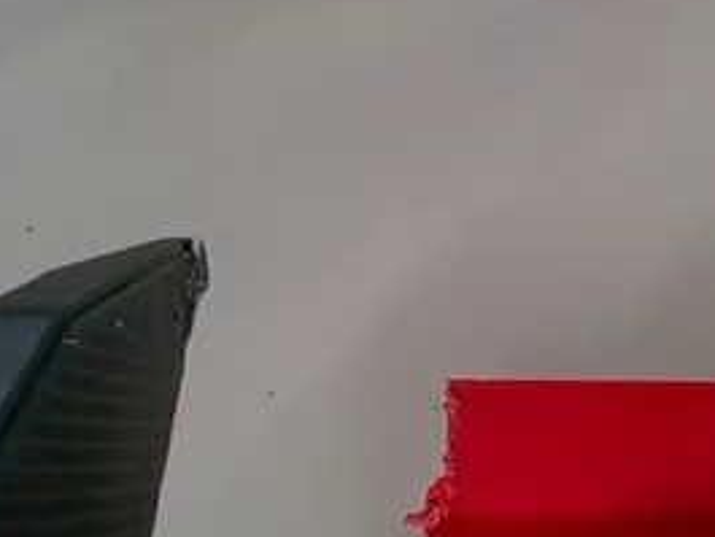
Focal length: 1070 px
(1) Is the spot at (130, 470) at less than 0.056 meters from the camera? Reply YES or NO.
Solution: NO
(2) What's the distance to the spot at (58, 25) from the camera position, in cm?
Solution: About 27.8 centimeters
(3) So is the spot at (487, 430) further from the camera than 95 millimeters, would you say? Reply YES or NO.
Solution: YES
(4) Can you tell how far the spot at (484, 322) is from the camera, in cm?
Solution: About 20.2 centimeters
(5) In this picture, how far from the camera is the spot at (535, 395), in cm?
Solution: About 14.9 centimeters
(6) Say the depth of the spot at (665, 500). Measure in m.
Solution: About 0.165 meters
